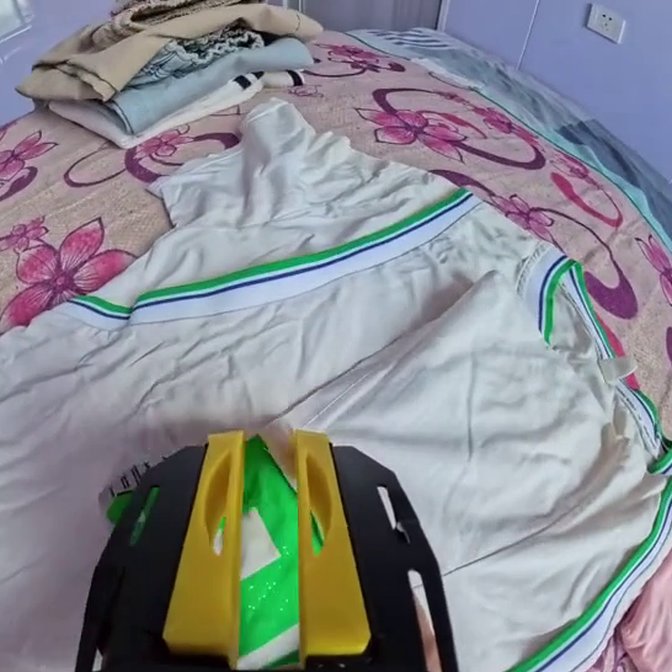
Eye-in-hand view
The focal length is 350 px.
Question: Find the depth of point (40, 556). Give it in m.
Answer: Approximately 0.114m.

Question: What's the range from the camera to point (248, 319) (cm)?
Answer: Maybe 21.1cm.

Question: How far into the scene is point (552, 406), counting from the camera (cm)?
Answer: Its depth is about 20.8cm.

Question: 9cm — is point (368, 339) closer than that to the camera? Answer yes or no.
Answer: No

